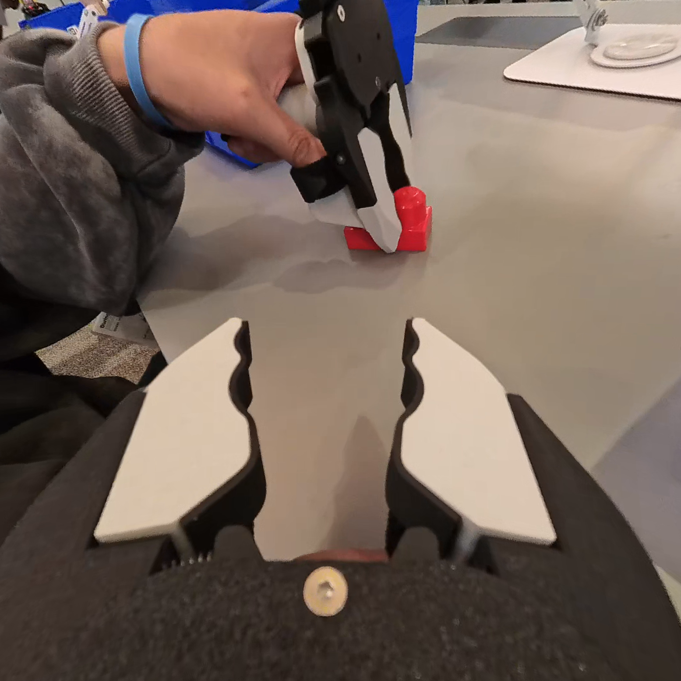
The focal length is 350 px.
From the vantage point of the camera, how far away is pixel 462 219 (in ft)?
0.945

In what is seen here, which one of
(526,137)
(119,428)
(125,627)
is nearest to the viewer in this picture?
(125,627)

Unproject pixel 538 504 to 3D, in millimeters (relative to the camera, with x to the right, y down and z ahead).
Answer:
(36, 30, 65)

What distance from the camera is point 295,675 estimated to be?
0.135 feet

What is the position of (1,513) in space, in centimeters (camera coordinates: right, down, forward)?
(-20.0, 10.1, 20.0)

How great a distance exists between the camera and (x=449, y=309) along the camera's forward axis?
0.232m

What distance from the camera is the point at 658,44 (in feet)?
1.236

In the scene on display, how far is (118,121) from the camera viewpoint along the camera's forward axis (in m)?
0.210

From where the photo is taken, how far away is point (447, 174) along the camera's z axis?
0.334 m

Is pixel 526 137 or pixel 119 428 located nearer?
pixel 119 428

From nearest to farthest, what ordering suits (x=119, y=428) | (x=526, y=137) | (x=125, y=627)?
(x=125, y=627) < (x=119, y=428) < (x=526, y=137)

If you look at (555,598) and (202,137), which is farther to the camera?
(202,137)

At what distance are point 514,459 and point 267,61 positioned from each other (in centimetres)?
23.6

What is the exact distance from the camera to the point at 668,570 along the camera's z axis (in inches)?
5.24

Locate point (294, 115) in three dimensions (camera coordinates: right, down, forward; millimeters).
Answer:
(-29, -144, 226)

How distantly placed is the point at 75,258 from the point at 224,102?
16.7cm

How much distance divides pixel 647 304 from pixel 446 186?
184 mm

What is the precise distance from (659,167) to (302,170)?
0.273 meters

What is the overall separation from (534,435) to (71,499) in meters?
0.095

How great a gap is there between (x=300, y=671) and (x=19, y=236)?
1.068ft

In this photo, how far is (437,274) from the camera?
0.255m

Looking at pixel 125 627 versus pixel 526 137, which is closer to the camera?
pixel 125 627

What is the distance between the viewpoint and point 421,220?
26.2 cm
